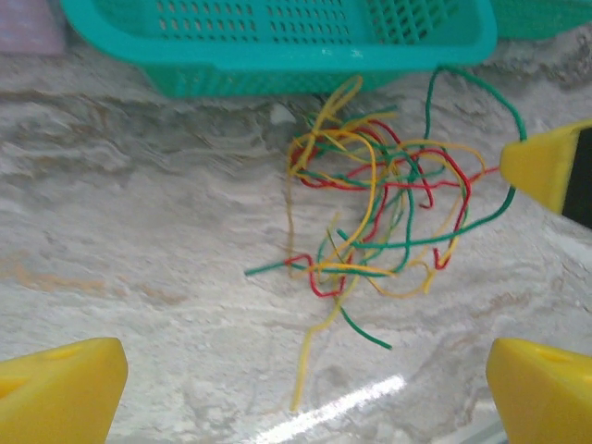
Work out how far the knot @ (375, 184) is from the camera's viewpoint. 30.5 centimetres
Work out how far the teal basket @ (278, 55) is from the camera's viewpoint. 18.9 centimetres
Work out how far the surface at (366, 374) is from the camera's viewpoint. 28.4 centimetres
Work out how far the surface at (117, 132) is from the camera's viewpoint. 25.6 centimetres
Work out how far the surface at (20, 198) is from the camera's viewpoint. 23.0 centimetres
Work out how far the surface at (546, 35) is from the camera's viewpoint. 40.5 centimetres
